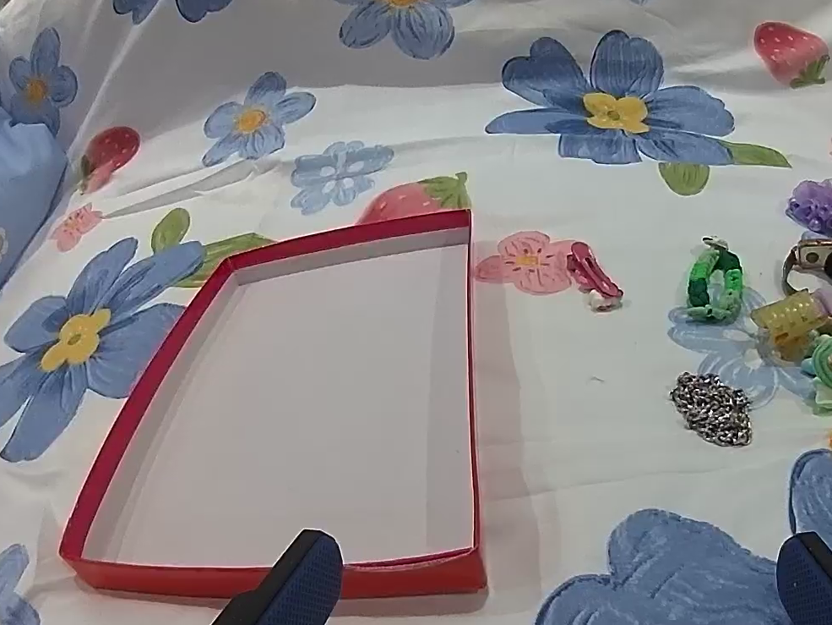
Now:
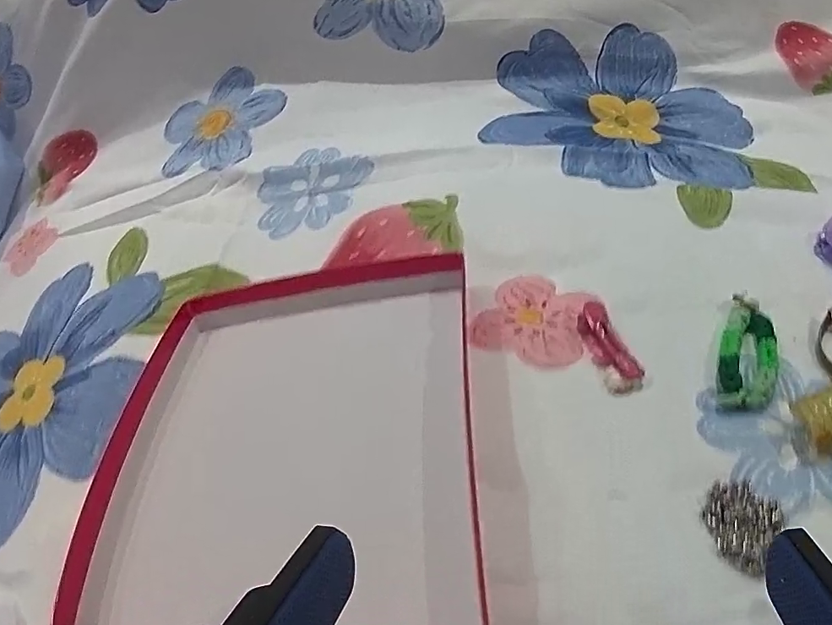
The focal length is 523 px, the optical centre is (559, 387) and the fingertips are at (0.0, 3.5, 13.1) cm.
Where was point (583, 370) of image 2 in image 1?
[570, 294]
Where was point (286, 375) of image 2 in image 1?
[315, 308]
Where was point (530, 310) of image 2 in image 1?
[527, 256]
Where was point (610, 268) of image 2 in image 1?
[597, 224]
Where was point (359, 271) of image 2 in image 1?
[379, 227]
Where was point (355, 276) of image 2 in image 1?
[376, 232]
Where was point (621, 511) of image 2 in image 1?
[599, 391]
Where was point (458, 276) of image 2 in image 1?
[465, 231]
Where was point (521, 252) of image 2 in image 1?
[521, 214]
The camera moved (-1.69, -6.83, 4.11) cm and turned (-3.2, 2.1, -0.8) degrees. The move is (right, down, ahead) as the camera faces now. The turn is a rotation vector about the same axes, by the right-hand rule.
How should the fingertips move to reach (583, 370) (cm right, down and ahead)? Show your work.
In image 1: (570, 294)
Lens distortion: small
Without the rotation = (570, 294) rotated by (3.2, -2.1, 0.8) degrees = (552, 264)
Parallax in y = 264 - 370 = -106 px
Pixels from centre = 264 - 387 = -123 px
Depth = (focal length · move down - pixels from centre · move ahead) / parallax = (523 · (-6.83) - (-123) · 4.11) / (-106) = (-3572.09 - (-505.53)) / (-106) = -3066.56 / (-106) = 28.9 cm
Right of the camera = (x - centre x) · depth / focal length = (583 - 559) · 28.9 / 523 = 1.3 cm
Down from the camera = (y - centre y) · depth / focal length = (370 - 387) · 28.9 / 523 = -0.9 cm
Offset = (right, down, depth) - fingertips = (1.3, -0.9, 28.9) - (0.0, 3.5, 13.1) = (1.3, -4.4, 15.8) cm
If I closed now, would that point be between the fingertips? no
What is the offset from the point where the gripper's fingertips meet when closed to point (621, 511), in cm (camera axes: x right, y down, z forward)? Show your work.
In image 1: (599, 391)
Lens distortion: small
Without the rotation = (599, 391) rotated by (3.2, -2.1, 0.8) degrees = (580, 362)
Parallax in y = 362 - 511 = -149 px
Pixels from centre = 362 - 387 = -25 px
Depth = (focal length · move down - pixels from centre · move ahead) / parallax = (523 · (-6.83) - (-25) · 4.11) / (-149) = (-3572.09 - (-102.75)) / (-149) = -3469.34 / (-149) = 23.3 cm
Right of the camera ≈ 2.8 cm
Down from the camera ≈ 5.7 cm
Offset = (right, down, depth) - fingertips = (2.8, 5.7, 23.3) - (0.0, 3.5, 13.1) = (2.8, 2.2, 10.2) cm
If I closed now, would that point be between the fingertips? no
